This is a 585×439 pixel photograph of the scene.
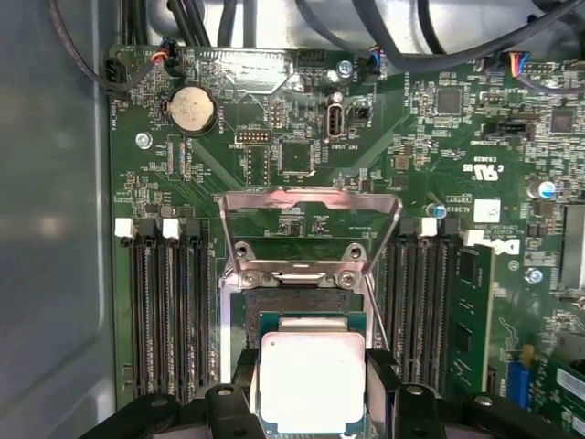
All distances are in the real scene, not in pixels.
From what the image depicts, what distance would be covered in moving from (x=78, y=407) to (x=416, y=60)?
0.21 m

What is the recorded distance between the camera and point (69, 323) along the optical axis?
0.475ft

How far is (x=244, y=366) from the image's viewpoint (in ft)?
0.45

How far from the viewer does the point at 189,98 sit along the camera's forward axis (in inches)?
6.51

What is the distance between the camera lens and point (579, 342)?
15.4cm

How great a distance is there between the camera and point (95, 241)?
16.6 cm

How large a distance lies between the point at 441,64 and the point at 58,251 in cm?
18.1

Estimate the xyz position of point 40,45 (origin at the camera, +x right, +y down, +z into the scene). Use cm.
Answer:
(-8.7, -6.3, 12.5)

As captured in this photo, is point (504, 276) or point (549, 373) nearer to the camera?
point (549, 373)

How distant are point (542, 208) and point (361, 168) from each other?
94mm

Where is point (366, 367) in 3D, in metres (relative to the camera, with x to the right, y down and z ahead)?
(0.031, 0.059, 0.149)

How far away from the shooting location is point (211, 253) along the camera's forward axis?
0.582 ft

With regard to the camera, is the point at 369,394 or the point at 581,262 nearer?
the point at 369,394

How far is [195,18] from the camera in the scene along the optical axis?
0.584 ft

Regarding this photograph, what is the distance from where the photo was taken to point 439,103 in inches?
6.95

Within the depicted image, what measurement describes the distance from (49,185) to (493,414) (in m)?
0.16

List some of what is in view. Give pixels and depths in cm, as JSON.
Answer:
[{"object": "cpu", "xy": [313, 379], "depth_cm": 14.8}, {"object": "socket", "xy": [292, 305], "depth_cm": 17.6}]

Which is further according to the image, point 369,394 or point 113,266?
point 113,266
